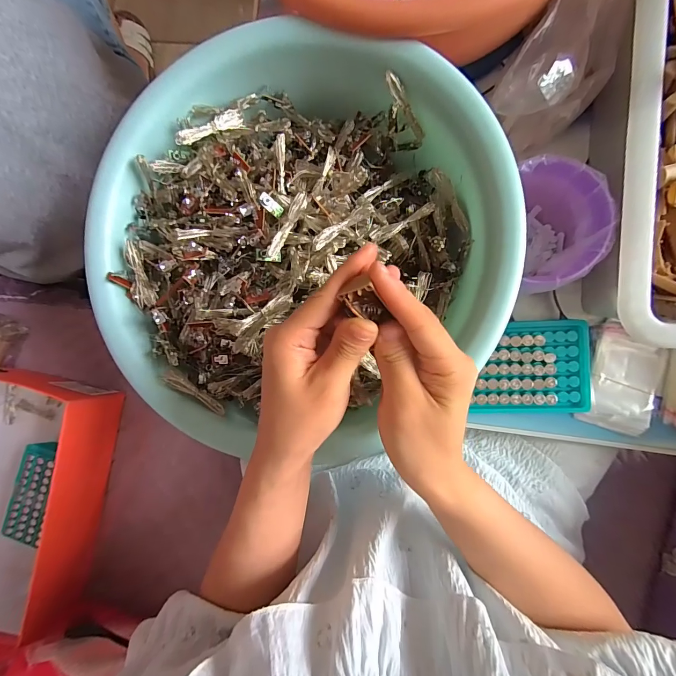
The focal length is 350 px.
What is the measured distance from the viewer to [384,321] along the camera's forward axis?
182mm

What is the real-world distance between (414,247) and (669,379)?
12.06 inches

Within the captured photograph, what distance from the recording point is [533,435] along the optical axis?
391mm

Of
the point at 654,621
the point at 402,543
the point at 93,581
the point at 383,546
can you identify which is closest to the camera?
the point at 383,546

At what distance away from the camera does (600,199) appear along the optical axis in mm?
299

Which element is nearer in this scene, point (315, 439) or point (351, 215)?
point (315, 439)

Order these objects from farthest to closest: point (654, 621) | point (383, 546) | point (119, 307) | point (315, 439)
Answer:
point (654, 621), point (119, 307), point (383, 546), point (315, 439)

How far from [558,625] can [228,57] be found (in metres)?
0.490

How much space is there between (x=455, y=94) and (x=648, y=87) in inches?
5.52

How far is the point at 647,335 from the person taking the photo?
258 millimetres

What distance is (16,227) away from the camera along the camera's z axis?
0.456 meters

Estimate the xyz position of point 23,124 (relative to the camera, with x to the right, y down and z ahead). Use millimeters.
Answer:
(-368, -250, 407)

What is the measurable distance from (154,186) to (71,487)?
386 millimetres

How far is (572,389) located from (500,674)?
27.1cm

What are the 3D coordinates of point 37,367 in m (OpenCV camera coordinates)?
(-0.464, 0.045, 0.536)

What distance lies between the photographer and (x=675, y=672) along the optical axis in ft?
0.660

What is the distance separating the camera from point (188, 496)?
0.490 metres

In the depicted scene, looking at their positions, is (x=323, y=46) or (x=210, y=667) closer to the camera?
(x=210, y=667)

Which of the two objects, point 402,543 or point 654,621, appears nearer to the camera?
point 402,543

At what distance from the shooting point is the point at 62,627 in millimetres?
442

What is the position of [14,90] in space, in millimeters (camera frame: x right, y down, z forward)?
(-364, -279, 391)

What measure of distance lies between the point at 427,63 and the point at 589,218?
0.197 m

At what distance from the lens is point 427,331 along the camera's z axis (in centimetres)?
17.2
